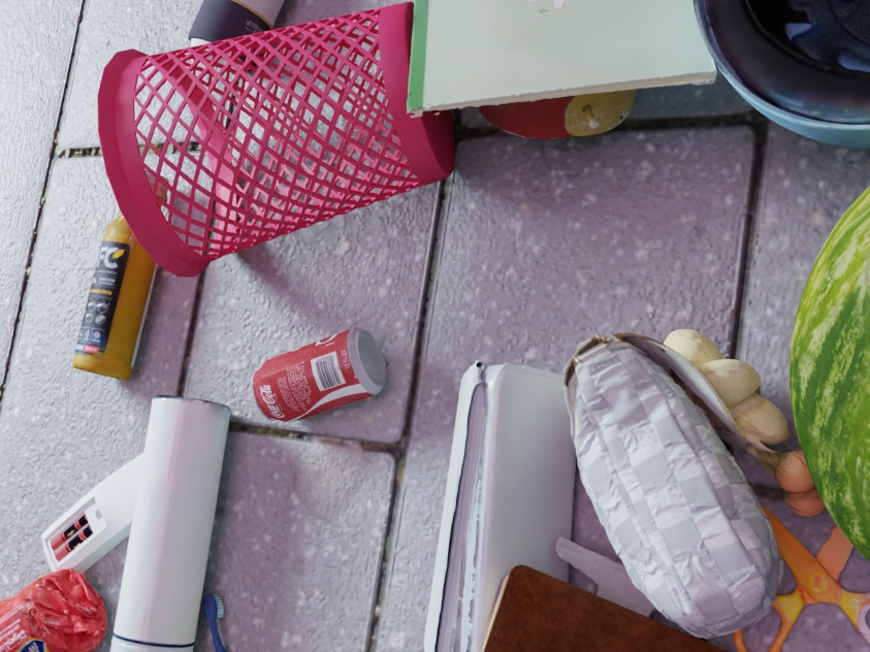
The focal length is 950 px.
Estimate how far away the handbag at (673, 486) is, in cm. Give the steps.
Edge pixels: (616, 334), (722, 636)
Physical size ≈ 18.6 cm
Size in the image = √((722 − 616)² + (636 − 334)²) = 320 px
Depth = focal length × physical size / size in the image = 950 × 18.6 / 320 = 55.2 cm
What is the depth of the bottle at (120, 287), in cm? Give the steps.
Edge pixels: (124, 217), (88, 372)
Physical size ≈ 14.3 cm
Size in the image = √((124 − 88)² + (372 − 217)²) = 159 px
Depth = focal length × physical size / size in the image = 950 × 14.3 / 159 = 85.4 cm
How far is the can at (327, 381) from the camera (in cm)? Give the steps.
Edge pixels: (255, 399), (384, 355)
Physical size ≈ 10.4 cm
Size in the image = √((384 − 255)² + (399 − 355)²) = 136 px
Depth = focal length × physical size / size in the image = 950 × 10.4 / 136 = 72.6 cm
